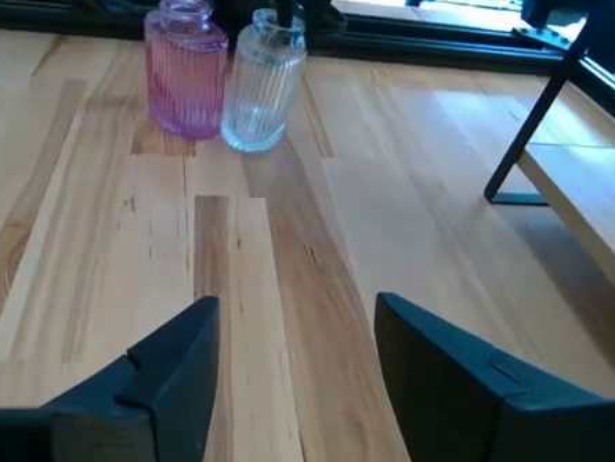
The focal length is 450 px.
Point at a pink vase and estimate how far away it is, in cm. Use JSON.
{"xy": [185, 42], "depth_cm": 28.4}
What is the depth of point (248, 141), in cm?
31.9
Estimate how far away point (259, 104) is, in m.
0.30
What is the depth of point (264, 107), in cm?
30.5
